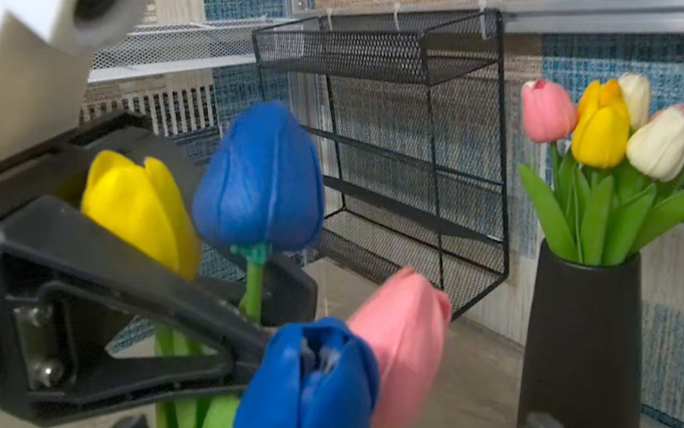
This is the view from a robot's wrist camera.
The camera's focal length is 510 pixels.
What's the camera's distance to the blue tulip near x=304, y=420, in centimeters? 11.4 centimeters
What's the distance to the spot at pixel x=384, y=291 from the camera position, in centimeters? 15.9 centimeters
